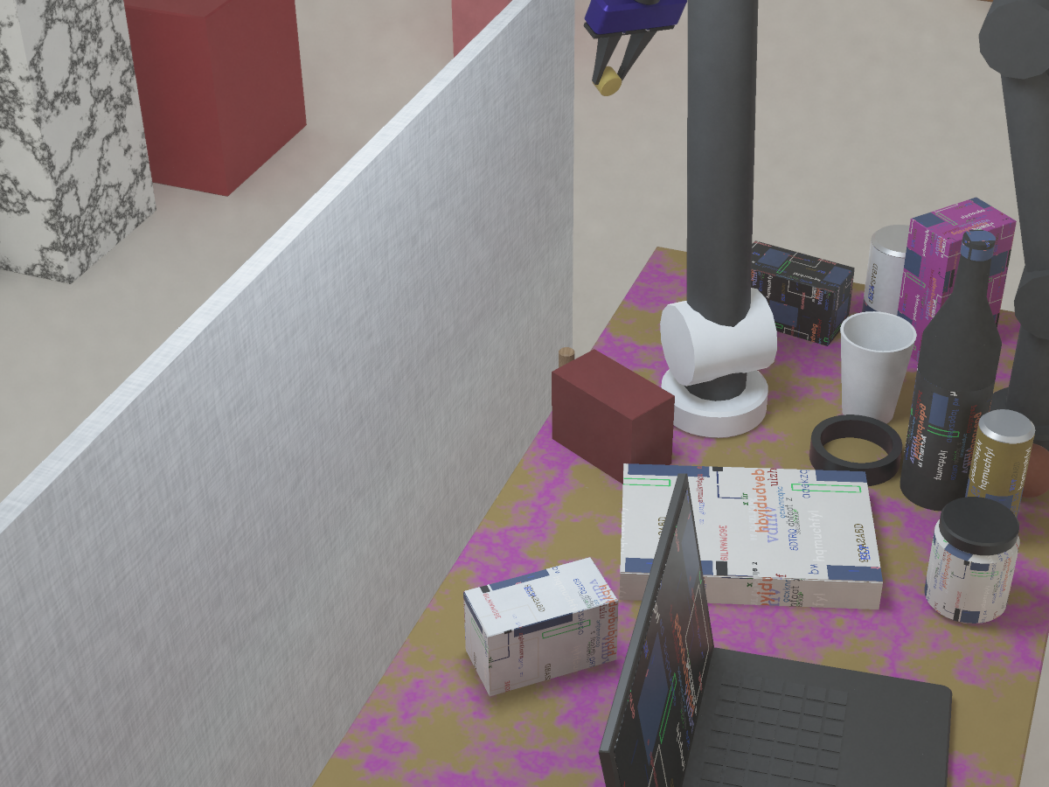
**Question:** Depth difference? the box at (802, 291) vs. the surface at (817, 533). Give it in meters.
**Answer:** 0.31 m

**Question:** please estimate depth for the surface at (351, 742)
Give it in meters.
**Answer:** 1.45 m

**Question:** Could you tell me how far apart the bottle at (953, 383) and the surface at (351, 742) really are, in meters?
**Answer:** 0.67 m

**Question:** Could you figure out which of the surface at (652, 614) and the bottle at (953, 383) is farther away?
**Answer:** The bottle at (953, 383)

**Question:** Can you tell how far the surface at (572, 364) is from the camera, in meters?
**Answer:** 1.77 m

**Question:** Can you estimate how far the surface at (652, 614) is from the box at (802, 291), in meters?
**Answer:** 0.74 m

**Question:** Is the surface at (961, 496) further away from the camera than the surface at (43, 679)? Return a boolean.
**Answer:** True

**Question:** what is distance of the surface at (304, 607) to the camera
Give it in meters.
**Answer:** 1.62 m

